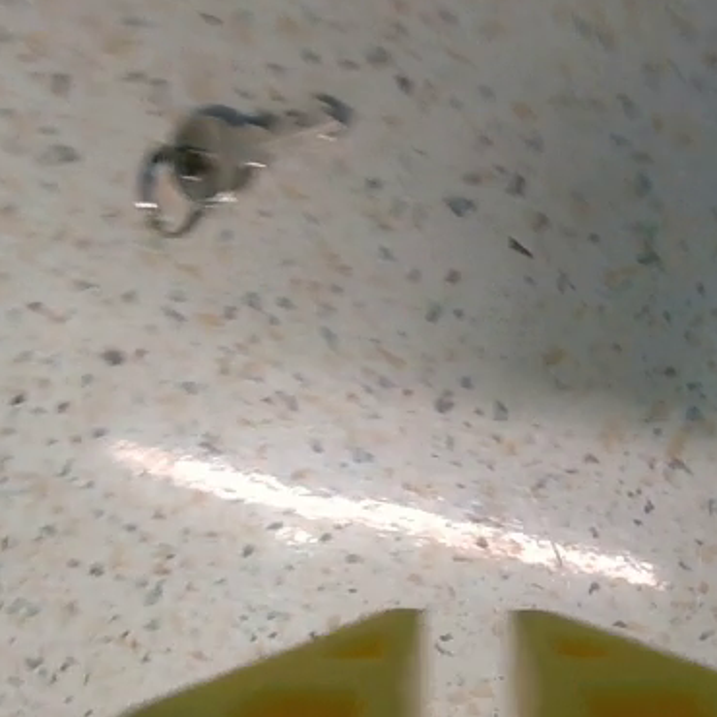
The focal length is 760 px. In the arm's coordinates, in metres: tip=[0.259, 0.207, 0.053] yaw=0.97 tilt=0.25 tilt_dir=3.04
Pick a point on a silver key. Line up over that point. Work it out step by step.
Silver key: at (218, 148)
Going straight down, the gripper lands at: (497, 495)
Gap right in the image: about -0.047 m
Gap up in the image: about 0.062 m
Image right, in the arm's axes = (cos(yaw), sin(yaw)) = (cos(0.97), sin(0.97)) = (0.565, 0.825)
Image up, in the arm's axes = (-sin(yaw), cos(yaw)) = (-0.825, 0.565)
Move = gap right * image right + gap up * image up = -0.047 * (0.565, 0.825) + 0.062 * (-0.825, 0.565) = (-0.078, -0.004) m
New position = tip + move = (0.259, 0.207) + (-0.078, -0.004) = (0.181, 0.203) m
Length of the move = sqrt((-0.078)^2 + (-0.004)^2) = 0.078 m
Already lined up (within 0.02 m)? 0.078 >= 0.02, so no
